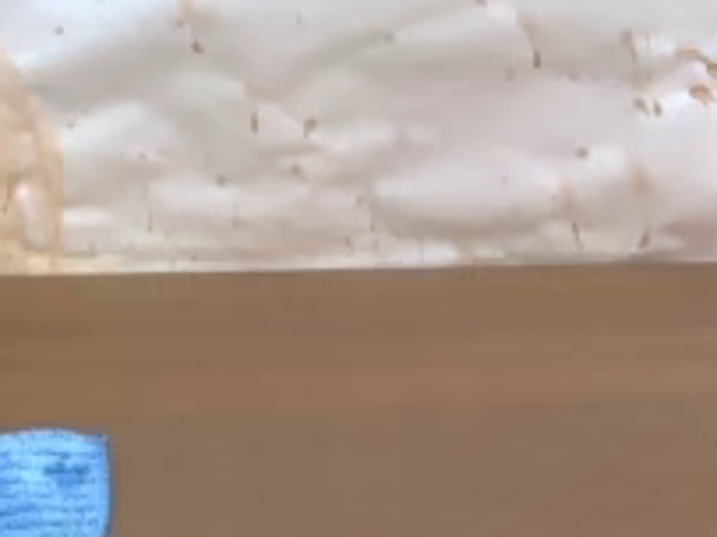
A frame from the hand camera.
Please tell me whether the spot at column 450, row 471 or the spot at column 443, row 277 is farther from the camera. The spot at column 443, row 277 is deeper.
Depth-wise, how much farther is the spot at column 213, row 330 than the spot at column 524, row 446? Use millimeters. 94 millimeters farther.
Please tell me the depth of the spot at column 5, row 305 as seen from the camera. Use millimeters. 582 millimeters from the camera.
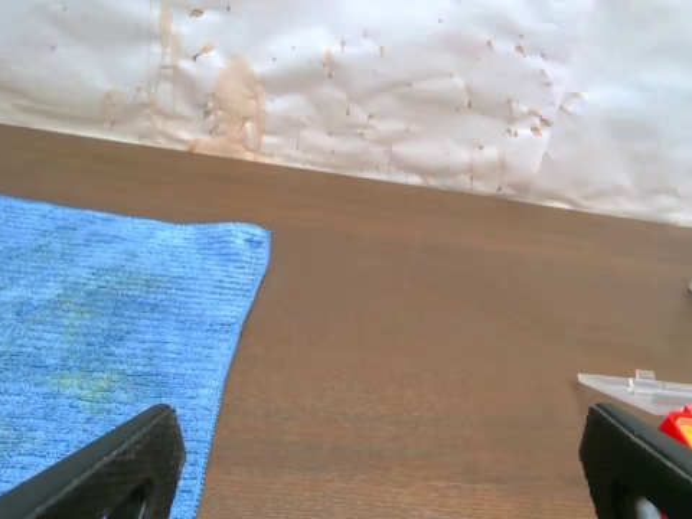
Depth-wise, how much farther is the spot at column 480, row 182 than the spot at column 120, row 464? Use millimeters. 533 millimeters farther.
Please tell me the depth of the spot at column 397, row 173 as seen from the camera. Use millimeters. 611 millimeters from the camera.
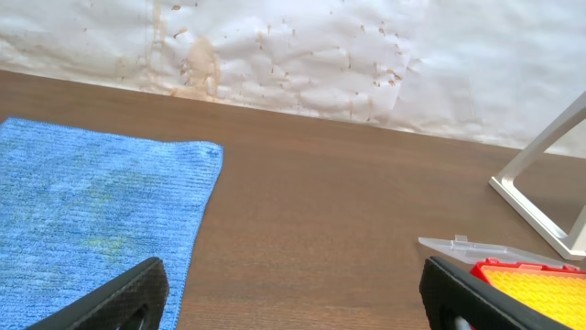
Please tell me the depth of the spot at column 140, row 91 as seen from the camera. Use millimeters. 572 millimeters from the camera.
